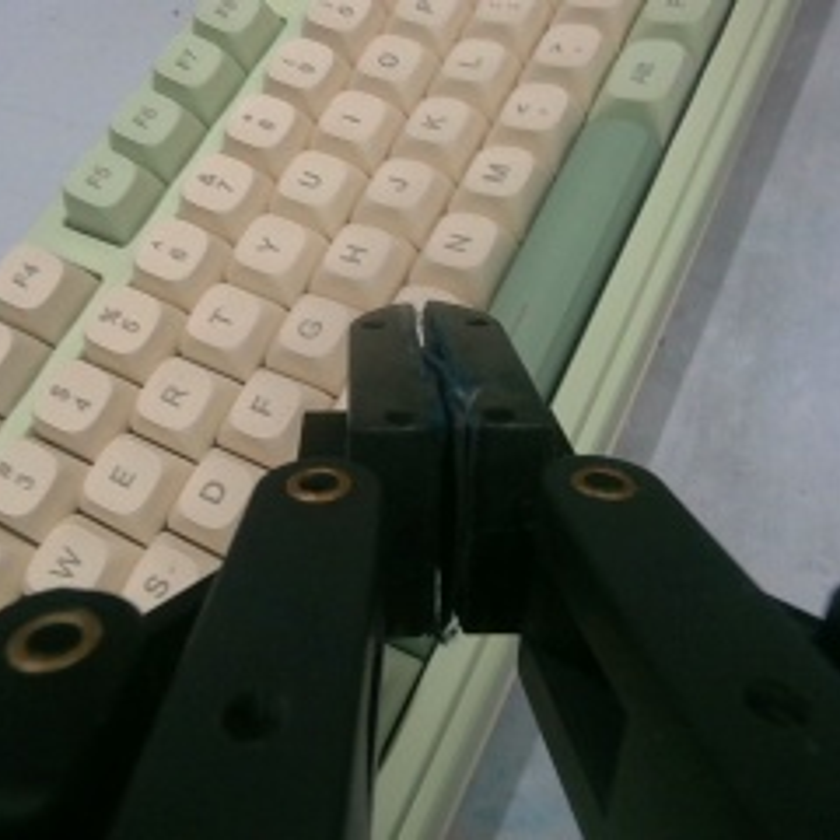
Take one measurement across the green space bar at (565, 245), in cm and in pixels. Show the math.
True size ≈ 1.7 cm
Edges: (532, 229), (611, 267)
Size in the image = √((611 - 532)² + (267 - 229)²) = 88 px
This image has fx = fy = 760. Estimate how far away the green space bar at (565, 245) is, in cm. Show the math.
Depth = focal length × true size / size in the image = 760 × 1.7 / 88 = 14.7 cm
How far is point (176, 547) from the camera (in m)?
0.138
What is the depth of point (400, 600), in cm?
8.9
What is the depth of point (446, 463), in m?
0.089
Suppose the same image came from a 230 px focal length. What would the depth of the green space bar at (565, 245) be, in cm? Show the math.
Depth = focal length × true size / size in the image = 230 × 1.7 / 88 = 4.4 cm
